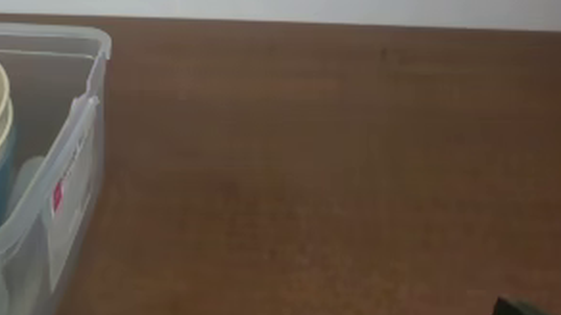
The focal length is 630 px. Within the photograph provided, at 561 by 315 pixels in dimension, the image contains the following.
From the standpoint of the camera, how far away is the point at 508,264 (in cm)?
37.0

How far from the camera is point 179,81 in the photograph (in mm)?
507

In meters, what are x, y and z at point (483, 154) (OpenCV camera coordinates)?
(0.133, -0.003, 0.457)

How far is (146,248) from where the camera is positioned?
34.8 cm

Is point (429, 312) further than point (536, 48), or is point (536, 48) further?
point (536, 48)

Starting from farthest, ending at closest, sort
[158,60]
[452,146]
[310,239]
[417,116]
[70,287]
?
[158,60] → [417,116] → [452,146] → [310,239] → [70,287]

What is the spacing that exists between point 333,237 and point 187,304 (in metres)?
0.097

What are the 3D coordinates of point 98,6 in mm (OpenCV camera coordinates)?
(-183, -153, 603)

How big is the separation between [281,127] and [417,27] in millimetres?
233

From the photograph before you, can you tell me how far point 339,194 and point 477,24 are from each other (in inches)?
12.26

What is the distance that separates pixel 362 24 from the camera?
62.6cm

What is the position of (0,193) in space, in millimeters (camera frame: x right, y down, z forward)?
(-142, 19, 300)

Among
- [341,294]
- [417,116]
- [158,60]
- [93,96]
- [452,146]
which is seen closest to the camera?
[93,96]

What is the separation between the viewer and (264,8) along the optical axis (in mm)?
613

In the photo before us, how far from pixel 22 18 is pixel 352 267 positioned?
428mm

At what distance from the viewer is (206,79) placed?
51.3 cm

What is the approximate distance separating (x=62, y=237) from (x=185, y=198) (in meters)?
0.108

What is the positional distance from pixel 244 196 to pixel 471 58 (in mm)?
284

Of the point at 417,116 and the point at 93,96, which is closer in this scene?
the point at 93,96

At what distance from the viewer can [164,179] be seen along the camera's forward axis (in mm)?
400

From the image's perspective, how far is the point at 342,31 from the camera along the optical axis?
0.608m

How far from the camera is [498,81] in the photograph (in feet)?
1.795

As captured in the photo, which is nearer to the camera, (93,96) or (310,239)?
(93,96)
